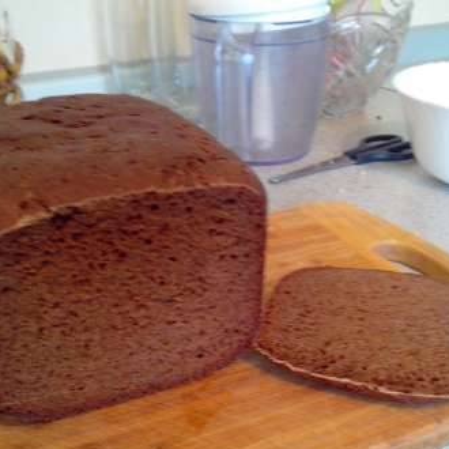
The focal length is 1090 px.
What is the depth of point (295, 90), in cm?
76.7
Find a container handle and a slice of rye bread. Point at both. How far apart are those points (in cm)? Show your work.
Container handle: at (234, 91), depth ~ 76.2 cm
Slice of rye bread: at (383, 332), depth ~ 57.6 cm
Difference across the image ~ 16.9 cm
Depth difference = 76.2 - 57.6 = 18.6 cm
Total distance = sqrt(difference across the image**2 + depth difference**2) = sqrt(16.9**2 + 18.6**2) = 25.1 cm
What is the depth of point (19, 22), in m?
0.781
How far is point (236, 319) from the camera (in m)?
0.571
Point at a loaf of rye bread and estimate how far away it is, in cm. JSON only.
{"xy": [91, 251], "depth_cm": 52.7}
